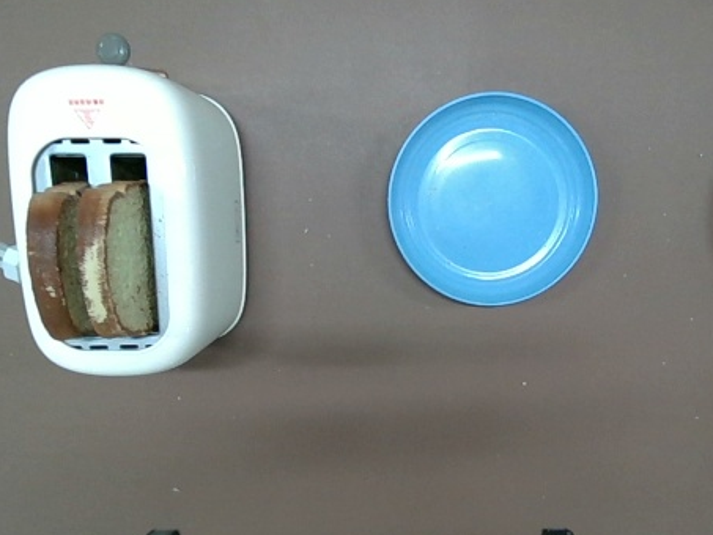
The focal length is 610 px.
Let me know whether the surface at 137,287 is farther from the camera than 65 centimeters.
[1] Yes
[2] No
[2] No
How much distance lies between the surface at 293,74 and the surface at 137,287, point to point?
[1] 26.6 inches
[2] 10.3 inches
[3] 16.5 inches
[2] 10.3 inches
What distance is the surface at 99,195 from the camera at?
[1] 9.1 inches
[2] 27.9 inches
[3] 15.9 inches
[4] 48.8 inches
[3] 15.9 inches
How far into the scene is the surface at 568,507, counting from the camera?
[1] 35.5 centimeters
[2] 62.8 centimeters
[2] 62.8 centimeters
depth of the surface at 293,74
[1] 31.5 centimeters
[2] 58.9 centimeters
[2] 58.9 centimeters
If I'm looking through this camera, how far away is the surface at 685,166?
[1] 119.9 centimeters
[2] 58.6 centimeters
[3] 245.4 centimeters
[2] 58.6 centimeters
